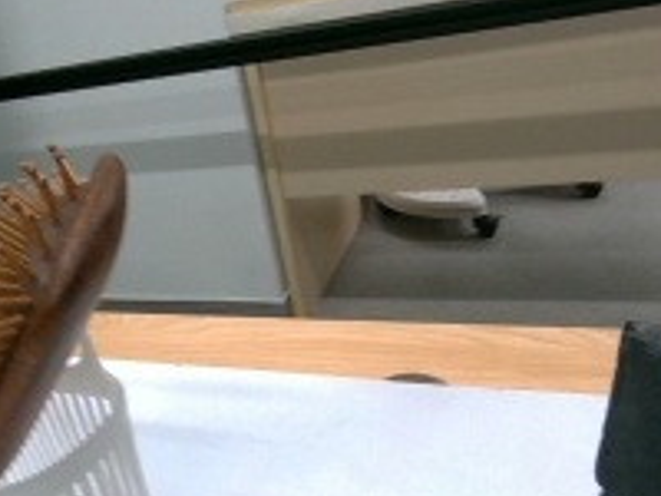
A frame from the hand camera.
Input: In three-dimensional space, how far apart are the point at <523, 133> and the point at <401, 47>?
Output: The distance is about 0.27 m.
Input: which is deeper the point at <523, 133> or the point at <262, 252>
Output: It's the point at <262, 252>.
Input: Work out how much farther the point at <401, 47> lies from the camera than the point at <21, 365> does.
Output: Approximately 1.17 m.
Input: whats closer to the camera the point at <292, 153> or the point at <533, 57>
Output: Should be the point at <533, 57>.
